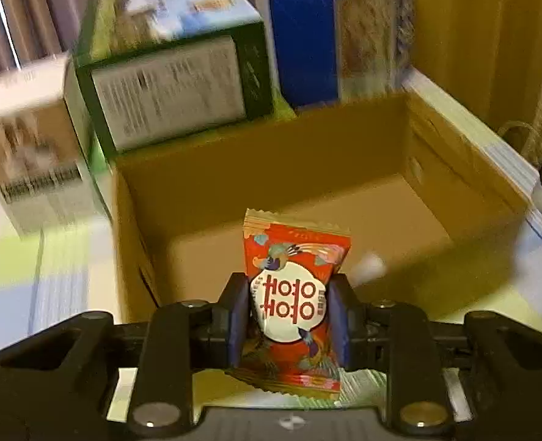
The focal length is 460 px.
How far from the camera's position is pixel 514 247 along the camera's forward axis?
1.208ft

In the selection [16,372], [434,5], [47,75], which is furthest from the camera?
[434,5]

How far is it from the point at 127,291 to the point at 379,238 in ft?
0.946

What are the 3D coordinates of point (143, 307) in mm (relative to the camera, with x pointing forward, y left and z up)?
(363, 105, -73)

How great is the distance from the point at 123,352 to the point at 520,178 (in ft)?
1.900

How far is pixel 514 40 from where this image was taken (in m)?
0.861

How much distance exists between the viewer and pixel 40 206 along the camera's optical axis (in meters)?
0.530

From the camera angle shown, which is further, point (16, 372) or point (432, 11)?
point (432, 11)

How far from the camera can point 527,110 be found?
3.379 feet

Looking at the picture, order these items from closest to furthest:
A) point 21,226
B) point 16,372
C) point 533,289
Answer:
1. point 16,372
2. point 533,289
3. point 21,226

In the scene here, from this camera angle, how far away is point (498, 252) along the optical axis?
1.184 feet

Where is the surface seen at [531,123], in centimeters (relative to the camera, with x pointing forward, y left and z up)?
(105.5, -69.4, 24.6)

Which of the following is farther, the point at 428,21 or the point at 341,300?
the point at 428,21

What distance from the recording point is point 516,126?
3.374 feet

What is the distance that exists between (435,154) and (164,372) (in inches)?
17.60

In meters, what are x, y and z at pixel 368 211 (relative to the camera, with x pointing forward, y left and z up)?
(0.532, -0.115, 0.009)

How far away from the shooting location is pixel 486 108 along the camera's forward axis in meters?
0.963

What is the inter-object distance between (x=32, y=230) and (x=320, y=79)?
1.390ft

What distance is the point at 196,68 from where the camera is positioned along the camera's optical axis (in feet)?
1.471

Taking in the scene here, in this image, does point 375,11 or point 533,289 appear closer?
point 533,289

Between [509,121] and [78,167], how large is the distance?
39.42 inches

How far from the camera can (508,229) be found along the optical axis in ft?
1.118

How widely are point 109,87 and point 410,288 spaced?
344 millimetres
